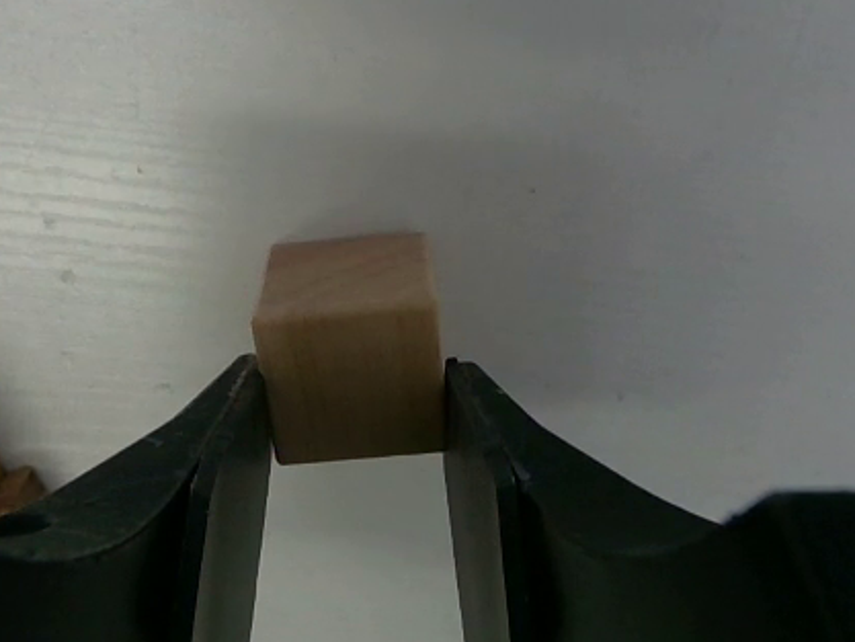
The width across the tan plank-like block at 347,318 works out to 2.9 cm.
The camera sees the tan plank-like block at 347,318 at a depth of 12.9 cm.
